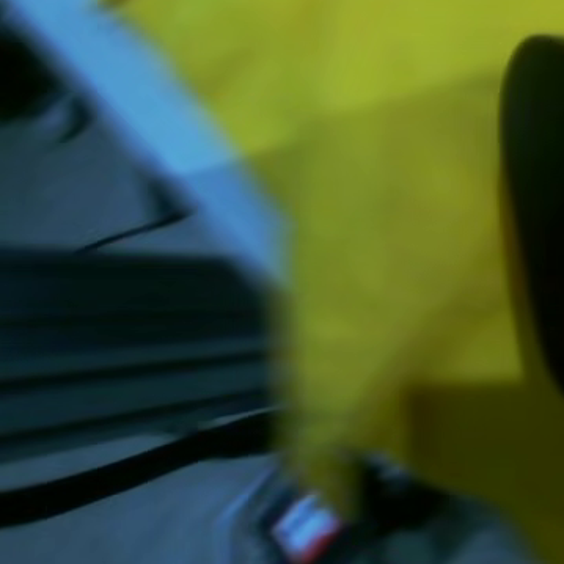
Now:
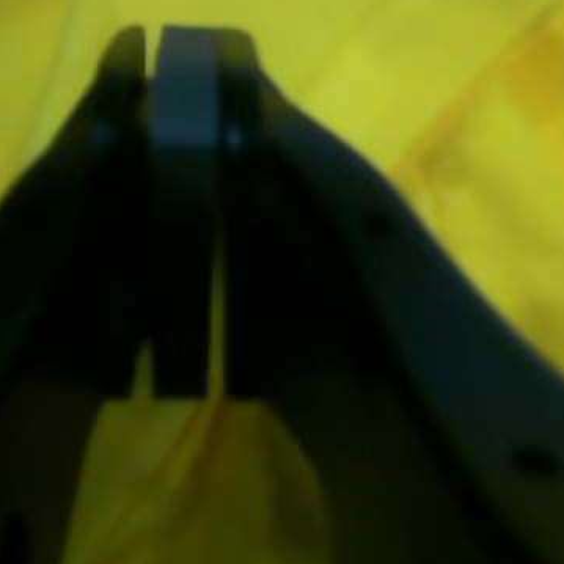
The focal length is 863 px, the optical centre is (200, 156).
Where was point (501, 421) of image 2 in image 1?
on the gripper
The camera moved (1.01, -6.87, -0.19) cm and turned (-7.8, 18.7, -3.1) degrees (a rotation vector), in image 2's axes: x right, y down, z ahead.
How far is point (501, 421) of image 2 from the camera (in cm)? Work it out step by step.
Match in image 1: it moves with the camera, so can't triangulate
Depth by eye ≈ 6.0 cm
